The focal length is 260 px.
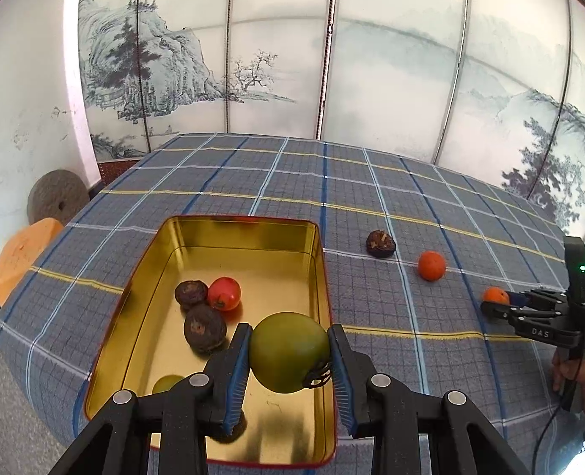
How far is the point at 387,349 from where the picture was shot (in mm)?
221

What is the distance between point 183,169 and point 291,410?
0.478 m

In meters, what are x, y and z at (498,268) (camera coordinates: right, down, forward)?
(0.341, 0.040, 0.329)

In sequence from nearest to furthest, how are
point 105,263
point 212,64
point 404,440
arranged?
point 404,440
point 105,263
point 212,64

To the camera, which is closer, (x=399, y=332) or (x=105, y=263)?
(x=399, y=332)

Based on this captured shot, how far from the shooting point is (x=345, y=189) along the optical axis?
0.461 m

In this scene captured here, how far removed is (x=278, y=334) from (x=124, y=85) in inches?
61.50

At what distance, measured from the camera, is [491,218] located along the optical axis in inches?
18.13

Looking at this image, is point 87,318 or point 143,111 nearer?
point 87,318

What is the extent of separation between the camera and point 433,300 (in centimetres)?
27.1

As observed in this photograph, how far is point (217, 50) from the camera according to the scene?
935 millimetres

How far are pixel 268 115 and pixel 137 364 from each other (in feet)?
3.501

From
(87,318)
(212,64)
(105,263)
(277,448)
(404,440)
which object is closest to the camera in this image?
(404,440)

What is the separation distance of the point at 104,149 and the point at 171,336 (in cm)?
166.5

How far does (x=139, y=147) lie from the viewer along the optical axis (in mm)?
1270

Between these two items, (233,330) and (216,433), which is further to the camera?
(233,330)

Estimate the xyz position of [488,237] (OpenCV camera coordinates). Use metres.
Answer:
(0.376, -0.010, 0.397)

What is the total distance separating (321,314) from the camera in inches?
8.74

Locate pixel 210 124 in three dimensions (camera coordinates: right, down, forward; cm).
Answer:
(-40.2, -57.0, 117.1)

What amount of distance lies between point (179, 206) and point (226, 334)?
0.793ft

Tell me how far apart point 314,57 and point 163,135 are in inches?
35.02

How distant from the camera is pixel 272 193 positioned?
42.7 cm

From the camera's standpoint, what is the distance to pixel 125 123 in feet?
3.842
